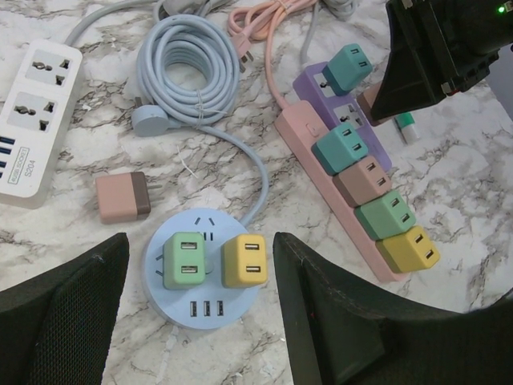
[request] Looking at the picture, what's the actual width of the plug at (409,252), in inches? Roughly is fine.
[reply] 2 inches.
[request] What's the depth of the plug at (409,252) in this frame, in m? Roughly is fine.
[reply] 0.34 metres.
